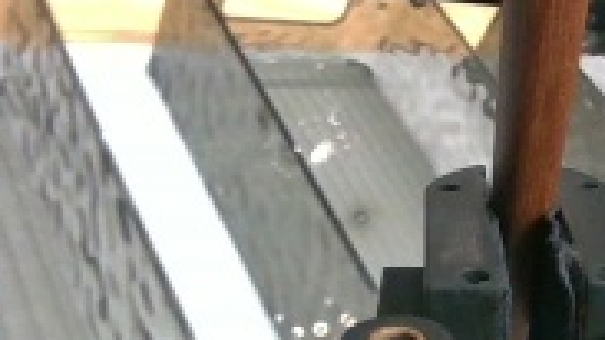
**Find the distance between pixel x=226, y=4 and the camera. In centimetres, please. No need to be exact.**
In camera coordinates, pixel x=226, y=4 has a depth of 41 centimetres.

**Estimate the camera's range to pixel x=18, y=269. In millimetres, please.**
The estimated depth of pixel x=18, y=269 from the camera is 304 millimetres.

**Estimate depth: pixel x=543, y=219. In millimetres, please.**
Relative to the camera, pixel x=543, y=219 sits at a depth of 89 millimetres.

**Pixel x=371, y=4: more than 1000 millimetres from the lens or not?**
no

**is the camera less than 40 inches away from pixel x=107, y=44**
yes

